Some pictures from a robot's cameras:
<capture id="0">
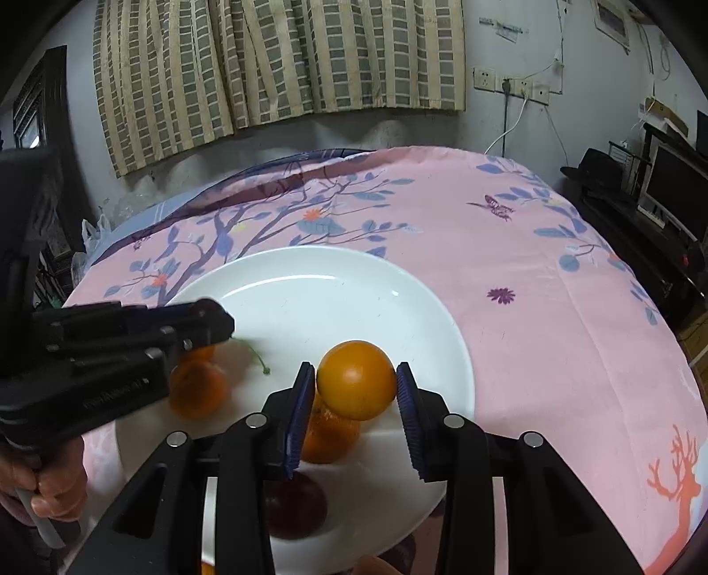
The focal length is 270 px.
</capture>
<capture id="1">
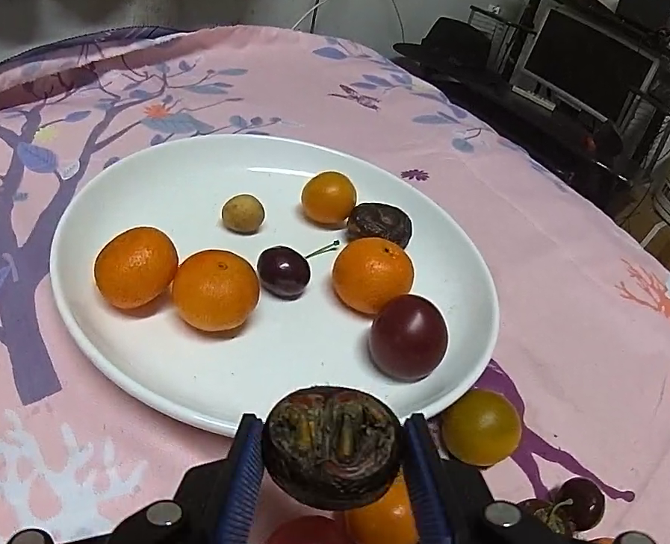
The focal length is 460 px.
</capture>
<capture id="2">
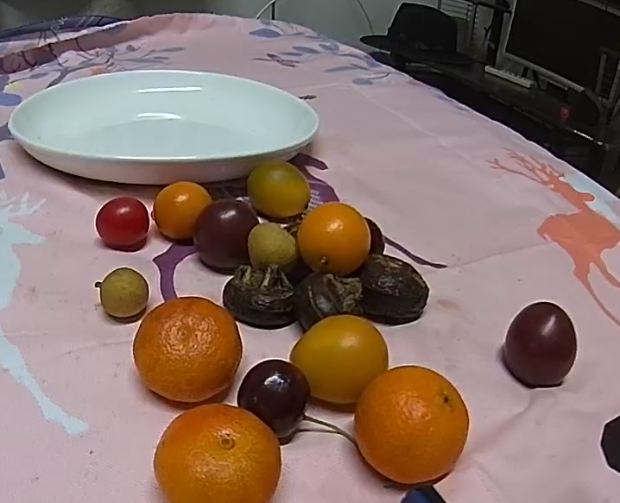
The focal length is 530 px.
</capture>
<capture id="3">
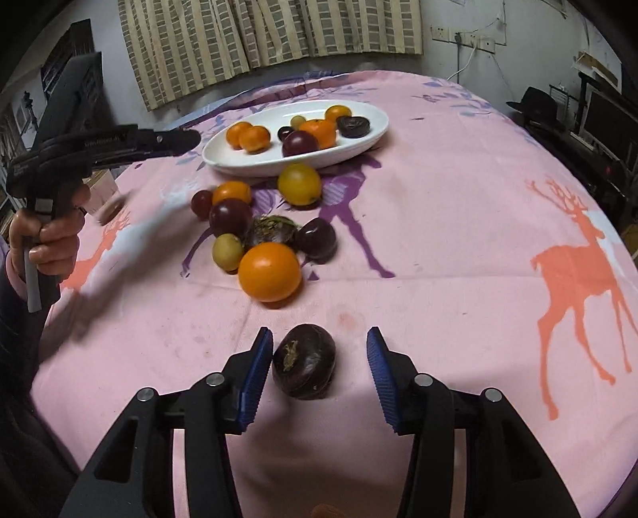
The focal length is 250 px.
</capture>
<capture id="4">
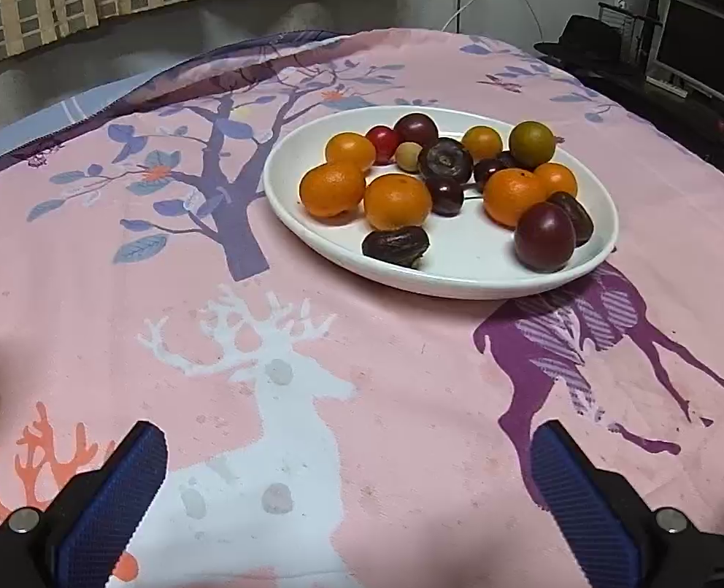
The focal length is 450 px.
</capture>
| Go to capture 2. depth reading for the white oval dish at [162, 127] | 45.4 centimeters |
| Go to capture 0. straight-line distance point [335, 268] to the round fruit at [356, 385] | 14.9 centimeters |
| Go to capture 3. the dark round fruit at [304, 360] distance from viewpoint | 10.2 centimeters |
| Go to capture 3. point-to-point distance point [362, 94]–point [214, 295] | 55.9 centimeters |
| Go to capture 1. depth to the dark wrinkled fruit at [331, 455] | 10.3 centimeters |
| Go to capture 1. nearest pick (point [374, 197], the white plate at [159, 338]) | the white plate at [159, 338] |
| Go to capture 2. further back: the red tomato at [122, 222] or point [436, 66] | point [436, 66] |
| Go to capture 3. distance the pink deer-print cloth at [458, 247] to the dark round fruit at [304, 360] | 13.3 centimeters |
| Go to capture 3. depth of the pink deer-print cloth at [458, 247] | 15.8 centimeters |
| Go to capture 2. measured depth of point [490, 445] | 20.3 centimeters |
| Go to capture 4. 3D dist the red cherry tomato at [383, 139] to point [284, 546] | 29.7 centimeters |
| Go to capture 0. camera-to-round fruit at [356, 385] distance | 10.5 centimeters |
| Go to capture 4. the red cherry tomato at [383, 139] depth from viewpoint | 34.5 centimeters |
